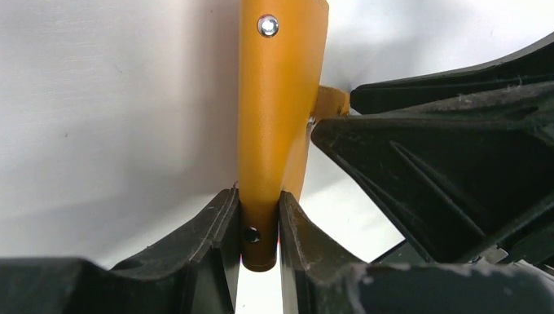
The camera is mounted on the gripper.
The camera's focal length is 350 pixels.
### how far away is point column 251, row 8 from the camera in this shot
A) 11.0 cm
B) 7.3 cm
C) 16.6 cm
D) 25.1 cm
A)

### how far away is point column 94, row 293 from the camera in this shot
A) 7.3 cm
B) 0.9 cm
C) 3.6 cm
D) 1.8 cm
C)

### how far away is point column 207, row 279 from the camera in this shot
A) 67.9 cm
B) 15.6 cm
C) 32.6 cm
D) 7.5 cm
D)

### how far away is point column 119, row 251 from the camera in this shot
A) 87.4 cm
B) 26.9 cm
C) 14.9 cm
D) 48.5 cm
C)

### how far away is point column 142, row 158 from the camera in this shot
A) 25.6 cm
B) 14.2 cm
B)

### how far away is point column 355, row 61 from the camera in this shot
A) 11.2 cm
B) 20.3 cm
B)

